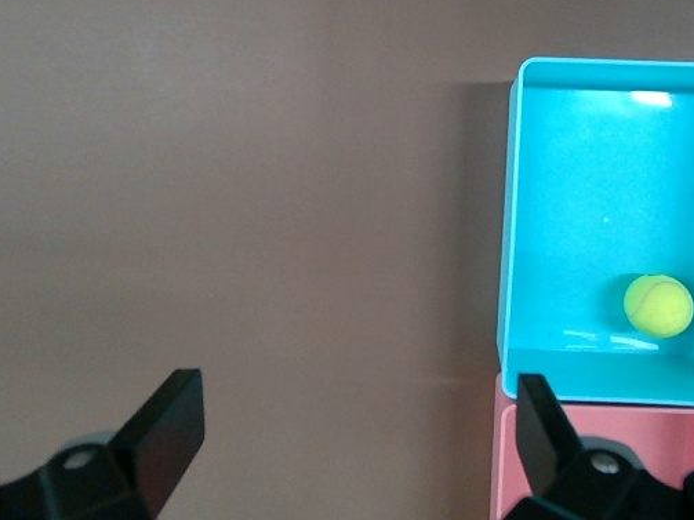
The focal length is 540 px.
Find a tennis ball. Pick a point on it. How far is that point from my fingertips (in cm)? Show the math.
Where the fingertips would meet: at (364, 385), depth: about 16.4 cm
Tennis ball: at (658, 305), depth: about 53.4 cm
Forward = object depth - fingertip depth = 53.4 - 16.4 = 37.0 cm
Right of the fingertips: about 27.2 cm
Down from the fingertips: about 5.5 cm
Distance = sqrt(forward^2 + right^2 + down^2) = sqrt(37.0^2 + 27.2^2 + 5.5^2) = 46.3 cm
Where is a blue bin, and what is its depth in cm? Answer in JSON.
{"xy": [642, 164], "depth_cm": 57.7}
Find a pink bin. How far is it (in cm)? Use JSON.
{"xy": [676, 440], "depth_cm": 59.3}
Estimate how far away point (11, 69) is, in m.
0.58
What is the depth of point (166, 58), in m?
0.58
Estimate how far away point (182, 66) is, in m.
0.58
